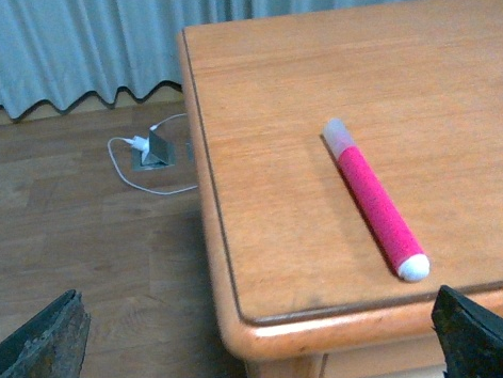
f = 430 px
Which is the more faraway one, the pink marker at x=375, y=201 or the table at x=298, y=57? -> table
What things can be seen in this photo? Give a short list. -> Marker, table, floor, power outlet with a white cable, gripper tips
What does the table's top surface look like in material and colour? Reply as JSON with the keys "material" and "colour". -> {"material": "wood or wood-look", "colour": "brown"}
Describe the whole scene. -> A bright pink marker-like stick with pale ends lies on a wooden tabletop with rounded edges. To the left is a brown floor with a white cable plugged into a floor outlet, and light blue fabric hangs along the top. Two dark gripper tips show at the lower corners.
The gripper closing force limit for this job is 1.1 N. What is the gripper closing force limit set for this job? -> 1.1 N
